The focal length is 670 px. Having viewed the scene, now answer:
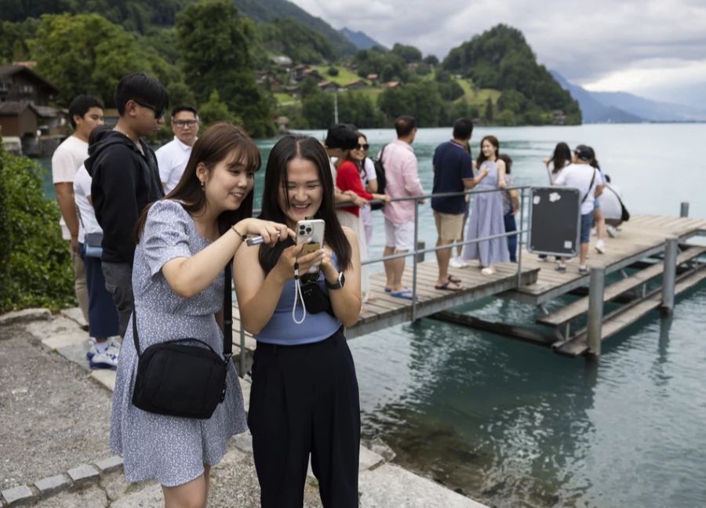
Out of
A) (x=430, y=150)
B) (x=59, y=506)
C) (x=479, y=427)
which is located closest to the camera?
(x=59, y=506)

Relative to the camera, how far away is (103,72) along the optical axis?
65188 millimetres

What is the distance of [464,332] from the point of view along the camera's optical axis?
1106cm

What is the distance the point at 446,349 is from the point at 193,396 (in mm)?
8443

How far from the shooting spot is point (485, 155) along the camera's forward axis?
28.0 feet

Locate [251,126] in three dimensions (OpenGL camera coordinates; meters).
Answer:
(-11.01, 13.81, -72.12)

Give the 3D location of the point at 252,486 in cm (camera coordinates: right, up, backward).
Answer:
(-55, -127, -364)

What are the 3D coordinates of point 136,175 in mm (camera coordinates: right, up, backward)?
(-1163, 423, -3570)

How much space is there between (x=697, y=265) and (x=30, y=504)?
15.0m

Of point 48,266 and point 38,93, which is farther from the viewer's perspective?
point 38,93

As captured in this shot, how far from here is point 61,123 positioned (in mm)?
69562

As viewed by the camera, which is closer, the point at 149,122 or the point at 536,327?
the point at 149,122

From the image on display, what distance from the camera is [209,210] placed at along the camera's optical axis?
226 cm

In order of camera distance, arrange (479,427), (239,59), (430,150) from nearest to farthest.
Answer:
(479,427) → (430,150) → (239,59)

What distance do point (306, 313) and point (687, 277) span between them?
1369 centimetres

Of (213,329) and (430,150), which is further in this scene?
(430,150)

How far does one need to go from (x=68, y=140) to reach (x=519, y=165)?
48002mm

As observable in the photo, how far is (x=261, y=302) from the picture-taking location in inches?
86.6

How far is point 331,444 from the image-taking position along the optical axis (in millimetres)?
2367

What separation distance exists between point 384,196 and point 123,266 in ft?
9.42

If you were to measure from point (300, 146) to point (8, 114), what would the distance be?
189 feet

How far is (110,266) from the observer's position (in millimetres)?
3752

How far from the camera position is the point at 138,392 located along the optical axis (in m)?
2.12
